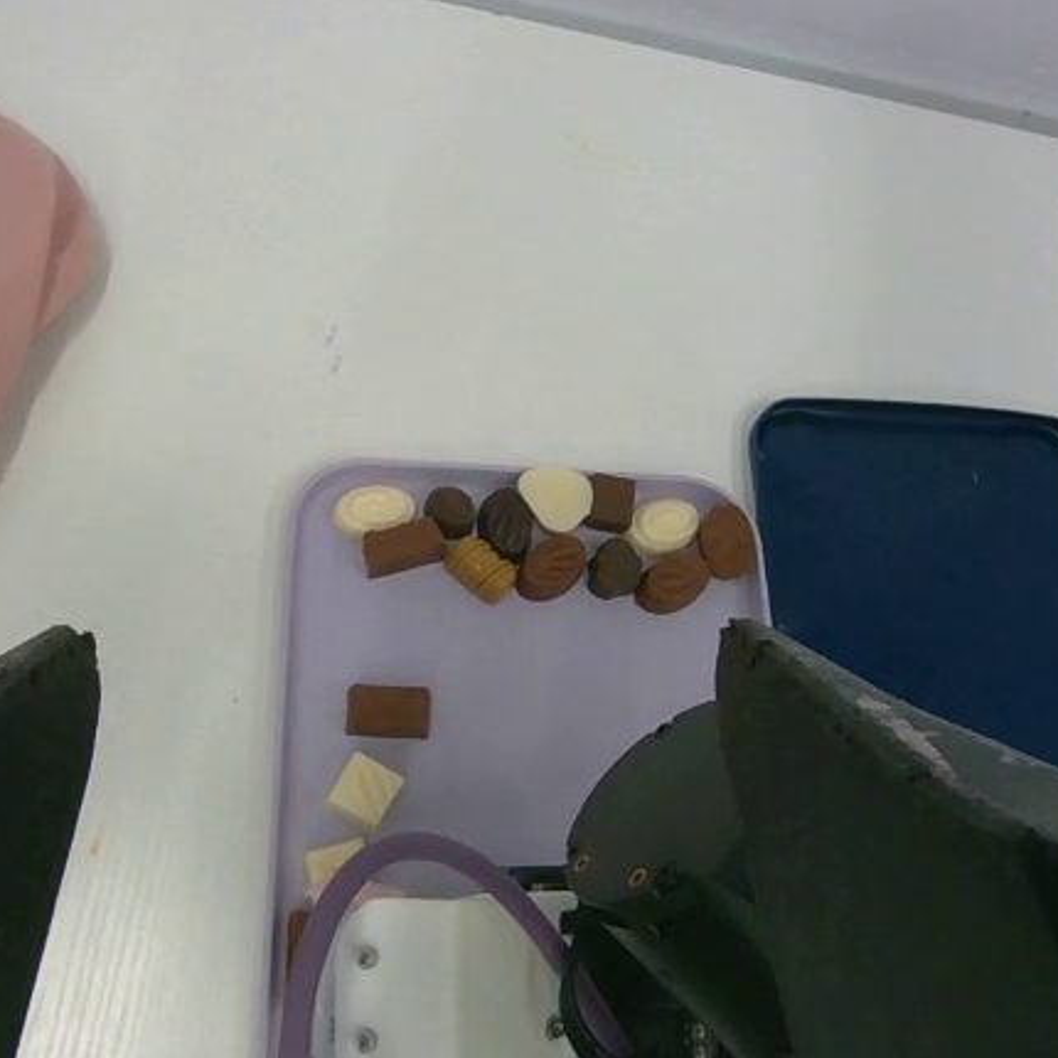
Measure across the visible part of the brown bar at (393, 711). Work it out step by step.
Real size: about 3.4 cm
Edge pixels: (347, 709), (428, 713)
Size in pixels = sqrt((428 - 347)^2 + (713 - 709)^2) = 81 px
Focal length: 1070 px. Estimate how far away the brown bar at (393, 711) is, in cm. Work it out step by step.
Distance from the camera = focal length * real size / size in pixels = 1070 * 3.4 / 81 = 44.9 cm
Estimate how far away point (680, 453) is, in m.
0.525
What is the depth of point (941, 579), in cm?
51.4
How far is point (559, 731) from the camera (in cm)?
46.5
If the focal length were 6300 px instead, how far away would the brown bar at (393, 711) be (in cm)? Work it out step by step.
Distance from the camera = focal length * real size / size in pixels = 6300 * 3.4 / 81 = 264.4 cm
